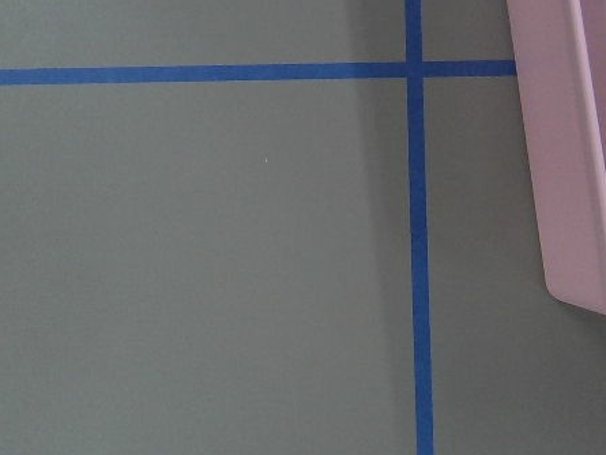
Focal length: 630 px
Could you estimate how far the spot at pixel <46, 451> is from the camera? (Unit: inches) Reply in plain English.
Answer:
Measured from the camera, the spot at pixel <46, 451> is 15.2 inches away.
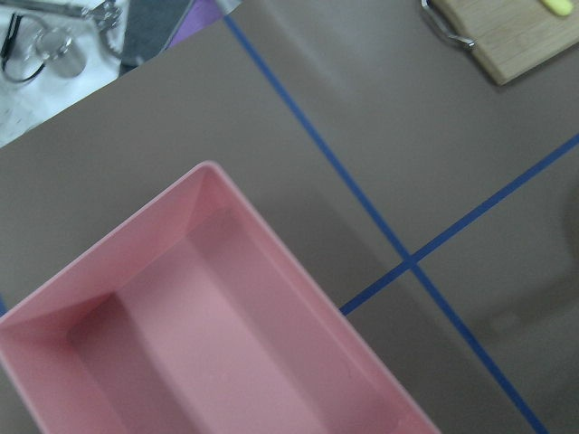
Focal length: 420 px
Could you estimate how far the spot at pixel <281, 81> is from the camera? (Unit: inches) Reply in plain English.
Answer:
Measured from the camera, the spot at pixel <281, 81> is 21.0 inches away.
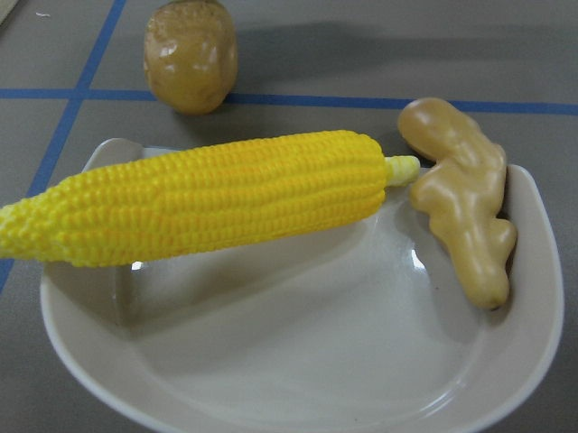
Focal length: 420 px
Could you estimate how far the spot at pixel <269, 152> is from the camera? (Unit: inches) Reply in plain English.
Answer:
Measured from the camera, the spot at pixel <269, 152> is 7.5 inches away.
